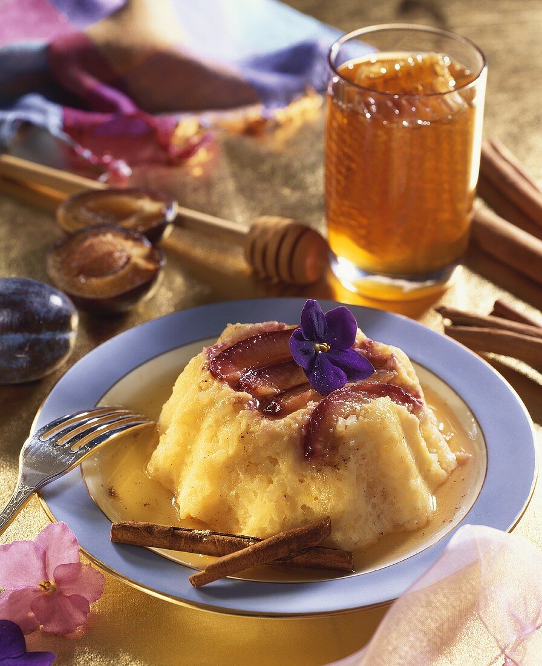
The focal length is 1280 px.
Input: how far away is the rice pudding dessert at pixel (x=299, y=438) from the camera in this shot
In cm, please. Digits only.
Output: 45.8
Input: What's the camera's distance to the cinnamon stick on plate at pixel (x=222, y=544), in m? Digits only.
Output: 0.446
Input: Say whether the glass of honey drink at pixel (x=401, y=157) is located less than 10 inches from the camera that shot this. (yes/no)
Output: no
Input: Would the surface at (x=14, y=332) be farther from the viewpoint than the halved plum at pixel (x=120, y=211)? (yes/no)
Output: no
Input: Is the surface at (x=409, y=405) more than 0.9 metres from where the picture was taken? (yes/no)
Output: no
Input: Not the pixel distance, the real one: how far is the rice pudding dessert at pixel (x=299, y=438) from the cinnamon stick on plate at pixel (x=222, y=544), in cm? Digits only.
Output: 4.7
